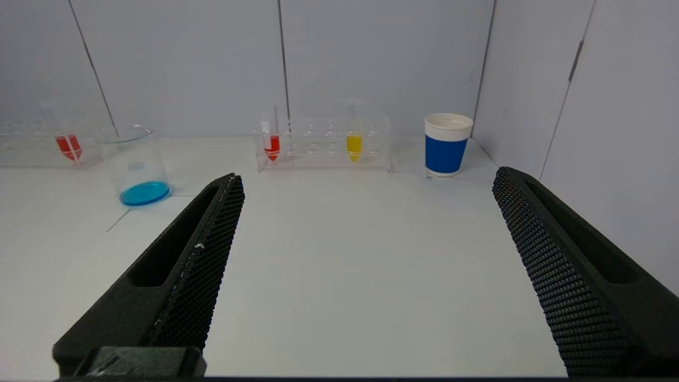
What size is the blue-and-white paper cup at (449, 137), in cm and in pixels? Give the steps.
Actual size ≈ 11.0 cm
Opposite edges: (449, 113), (449, 176)
Size in pixels = 176 − 113 = 63 px
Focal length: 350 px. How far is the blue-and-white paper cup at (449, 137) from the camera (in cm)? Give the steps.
Distance = focal length × actual size / size in pixels = 350 × 11.0 / 63 = 61.1 cm
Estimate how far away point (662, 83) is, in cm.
29.6
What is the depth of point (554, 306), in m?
0.089
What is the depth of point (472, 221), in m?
0.477
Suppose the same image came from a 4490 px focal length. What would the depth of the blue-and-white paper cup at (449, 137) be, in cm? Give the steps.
Distance = focal length × actual size / size in pixels = 4490 × 11.0 / 63 = 784.0 cm
